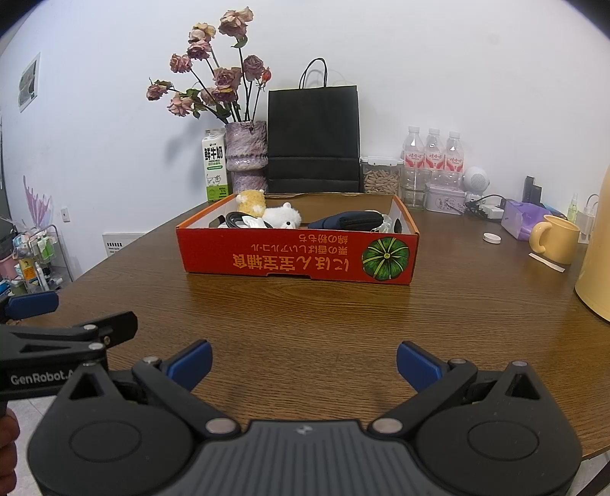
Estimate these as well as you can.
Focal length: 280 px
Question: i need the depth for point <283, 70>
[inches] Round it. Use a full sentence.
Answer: The range from the camera to point <283, 70> is 28in.

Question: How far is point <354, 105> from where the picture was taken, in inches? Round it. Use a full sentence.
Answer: From where the picture was taken, point <354, 105> is about 25in away.

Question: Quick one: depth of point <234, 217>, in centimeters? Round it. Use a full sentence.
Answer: From the viewpoint of this photo, point <234, 217> is 45cm away.

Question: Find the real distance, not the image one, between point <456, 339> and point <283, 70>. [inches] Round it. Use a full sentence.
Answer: In the real scene, point <456, 339> and point <283, 70> are separated by 34in, point to point.

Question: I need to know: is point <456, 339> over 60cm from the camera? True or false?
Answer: false

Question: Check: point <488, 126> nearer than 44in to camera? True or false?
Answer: true

